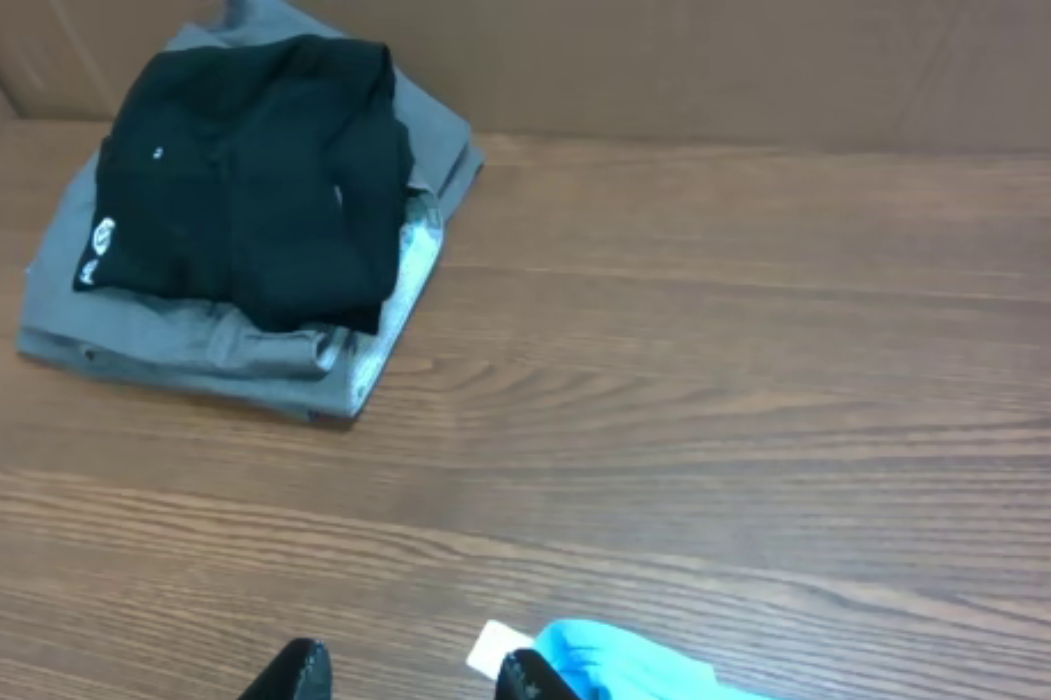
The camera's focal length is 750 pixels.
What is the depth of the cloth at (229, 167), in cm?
50.0
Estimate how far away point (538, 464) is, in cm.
43.8
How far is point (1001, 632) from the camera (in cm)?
35.8
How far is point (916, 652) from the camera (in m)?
0.36
